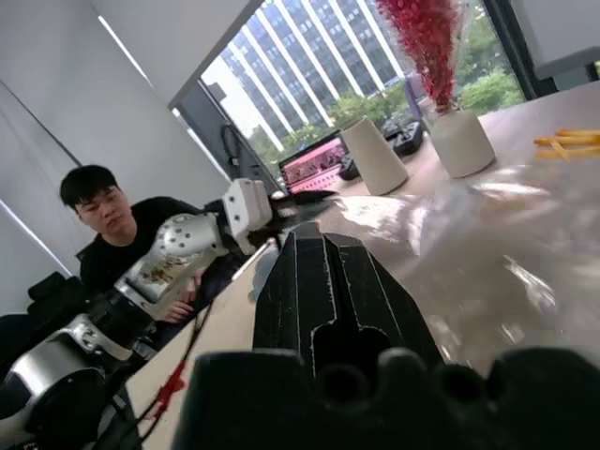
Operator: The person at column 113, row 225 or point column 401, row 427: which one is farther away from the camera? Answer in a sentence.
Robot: The person at column 113, row 225 is more distant.
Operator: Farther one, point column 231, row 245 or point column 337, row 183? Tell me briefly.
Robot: point column 337, row 183
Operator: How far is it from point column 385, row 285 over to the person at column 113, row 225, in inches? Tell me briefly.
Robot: About 44.8 inches, straight-line.
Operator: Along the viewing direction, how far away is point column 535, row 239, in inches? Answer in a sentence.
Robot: Its depth is about 11.5 inches.
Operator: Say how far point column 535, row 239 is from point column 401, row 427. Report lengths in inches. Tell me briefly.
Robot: Close to 11.8 inches.
